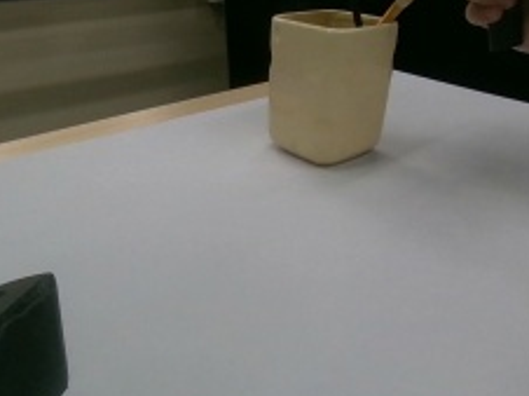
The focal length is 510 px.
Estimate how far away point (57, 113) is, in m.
1.554
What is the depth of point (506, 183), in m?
0.416
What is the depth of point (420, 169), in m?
0.436
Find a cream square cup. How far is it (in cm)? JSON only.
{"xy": [331, 55], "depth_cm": 37.9}
